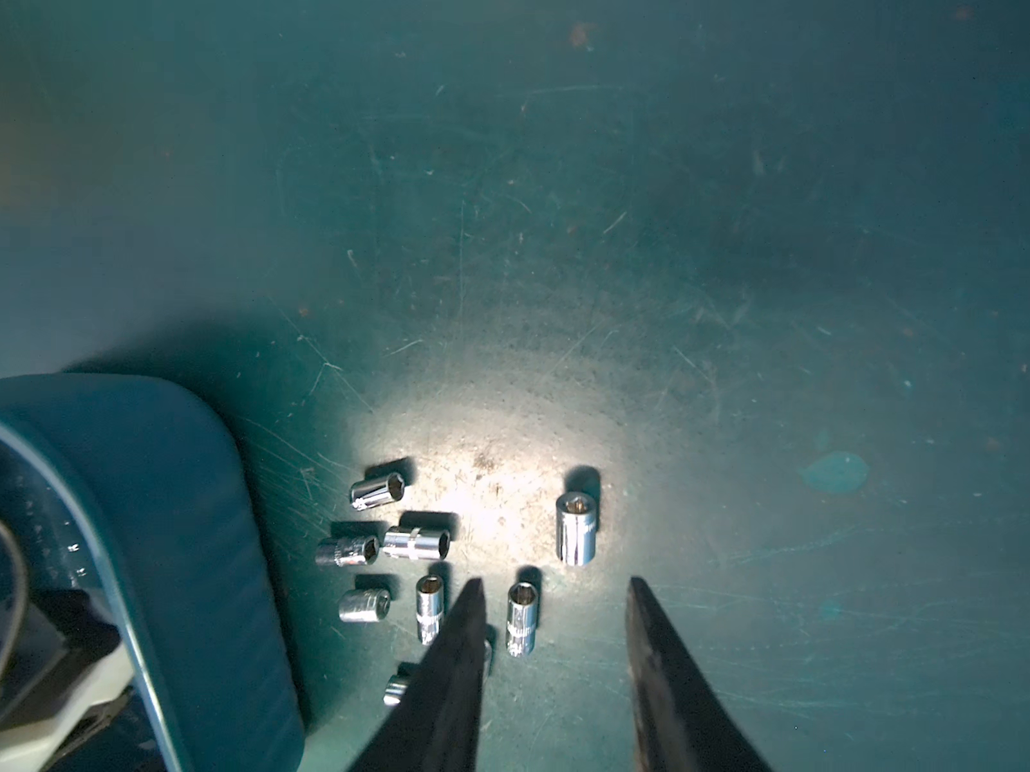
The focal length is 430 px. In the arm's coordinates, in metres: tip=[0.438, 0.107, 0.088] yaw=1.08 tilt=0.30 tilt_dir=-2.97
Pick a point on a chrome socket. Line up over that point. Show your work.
Chrome socket: at (577, 507)
Where the gripper would land: (583, 464)
Gap right in the picture ≈ -0.001 m
Gap up in the picture ≈ -0.014 m
Picture right, in the arm's axes = (cos(yaw), sin(yaw)) = (cos(1.08), sin(1.08)) = (0.471, 0.882)
Picture up, in the arm's axes = (-sin(yaw), cos(yaw)) = (-0.882, 0.471)
Move = gap right × picture right + gap up × picture up = -0.001 × (0.471, 0.882) + (-0.014) × (-0.882, 0.471) = (0.012, -0.007) m
New position = tip + move = (0.438, 0.107) + (0.012, -0.007) = (0.450, 0.100) m
Length of the move = √(0.012² + (-0.007)²) = 0.014 m
Lined up already (within 0.02 m)? 0.014 < 0.02, so yes
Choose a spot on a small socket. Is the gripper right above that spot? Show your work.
Small socket: at (375, 491)
Where the gripper would land: (583, 464)
Gap right in the picture ≈ -0.085 m
Gap up in the picture ≈ -0.015 m
Picture right, in the arm's axes = (cos(yaw), sin(yaw)) = (cos(1.08), sin(1.08)) = (0.471, 0.882)
Picture up, in the arm's axes = (-sin(yaw), cos(yaw)) = (-0.882, 0.471)
Move = gap right × picture right + gap up × picture up = -0.085 × (0.471, 0.882) + (-0.015) × (-0.882, 0.471) = (-0.027, -0.082) m
New position = tip + move = (0.438, 0.107) + (-0.027, -0.082) = (0.411, 0.025) m
Length of the move = √((-0.027)² + (-0.082)²) = 0.086 m
Lined up (within 0.02 m)? 0.086 ≥ 0.02, so no
